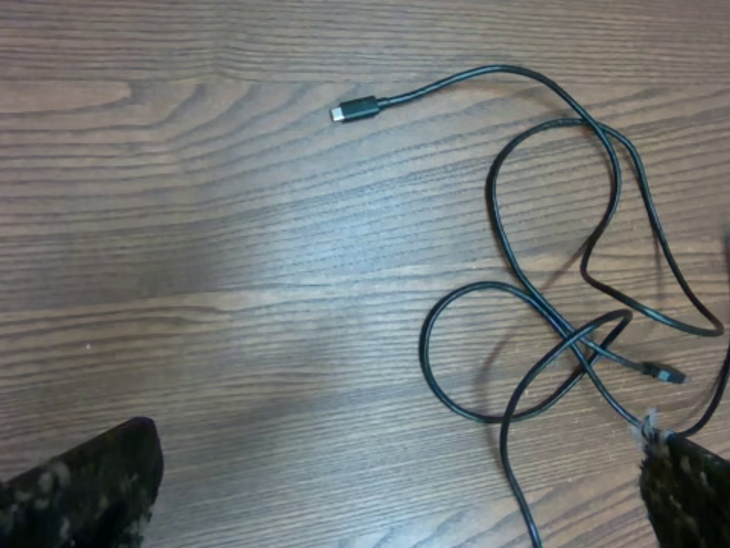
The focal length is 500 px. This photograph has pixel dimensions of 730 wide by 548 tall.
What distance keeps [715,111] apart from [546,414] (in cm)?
28.0

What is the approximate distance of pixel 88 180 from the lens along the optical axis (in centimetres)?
28.6

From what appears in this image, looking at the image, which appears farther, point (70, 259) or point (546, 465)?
point (546, 465)

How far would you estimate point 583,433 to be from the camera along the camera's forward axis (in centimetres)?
34.2

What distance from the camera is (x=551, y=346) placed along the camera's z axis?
33.9 centimetres

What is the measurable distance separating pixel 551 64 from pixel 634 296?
0.594 ft

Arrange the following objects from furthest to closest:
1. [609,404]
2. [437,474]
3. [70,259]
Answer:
1. [609,404]
2. [437,474]
3. [70,259]

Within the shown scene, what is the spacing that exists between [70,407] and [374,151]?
0.227 meters

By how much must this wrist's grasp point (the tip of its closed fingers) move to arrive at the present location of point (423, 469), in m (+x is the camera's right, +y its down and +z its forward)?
(0.031, 0.093, 0.224)

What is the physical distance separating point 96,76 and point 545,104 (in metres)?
0.283

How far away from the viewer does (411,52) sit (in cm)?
32.4

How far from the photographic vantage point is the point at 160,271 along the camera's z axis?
11.49 inches

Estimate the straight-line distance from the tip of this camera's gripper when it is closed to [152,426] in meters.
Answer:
0.048

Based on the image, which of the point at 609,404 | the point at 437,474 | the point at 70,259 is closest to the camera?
the point at 70,259

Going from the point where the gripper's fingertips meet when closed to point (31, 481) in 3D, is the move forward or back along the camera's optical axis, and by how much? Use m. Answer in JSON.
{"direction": "back", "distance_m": 0.024}

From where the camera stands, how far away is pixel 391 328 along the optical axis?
31.7 cm

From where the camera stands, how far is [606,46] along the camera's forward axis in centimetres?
35.4

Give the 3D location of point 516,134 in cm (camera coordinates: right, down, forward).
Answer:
(10.6, -9.7, 33.7)

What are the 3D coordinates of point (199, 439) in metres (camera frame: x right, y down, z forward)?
(-0.094, 0.095, 0.294)

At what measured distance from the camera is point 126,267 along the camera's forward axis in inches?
11.37

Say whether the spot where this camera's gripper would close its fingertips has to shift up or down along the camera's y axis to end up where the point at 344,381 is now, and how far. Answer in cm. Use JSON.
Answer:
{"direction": "down", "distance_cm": 3.3}

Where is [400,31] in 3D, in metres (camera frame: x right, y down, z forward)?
(0.024, -0.159, 0.323)

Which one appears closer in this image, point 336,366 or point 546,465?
point 336,366

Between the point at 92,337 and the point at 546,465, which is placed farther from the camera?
the point at 546,465

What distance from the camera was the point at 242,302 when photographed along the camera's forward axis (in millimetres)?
300

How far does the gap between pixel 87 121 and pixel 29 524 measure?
27.2 cm

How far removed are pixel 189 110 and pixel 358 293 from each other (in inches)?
5.75
